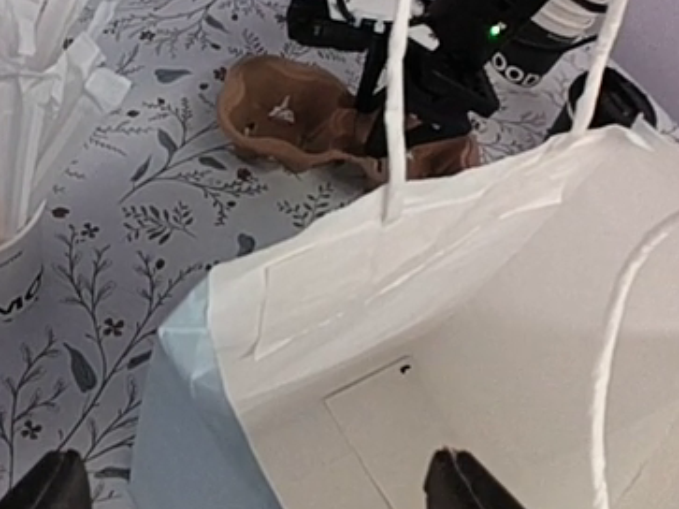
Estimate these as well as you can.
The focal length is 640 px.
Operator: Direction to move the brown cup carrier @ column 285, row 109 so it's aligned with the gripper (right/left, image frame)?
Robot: Left.
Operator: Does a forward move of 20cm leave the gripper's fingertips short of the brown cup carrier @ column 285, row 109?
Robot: Yep.
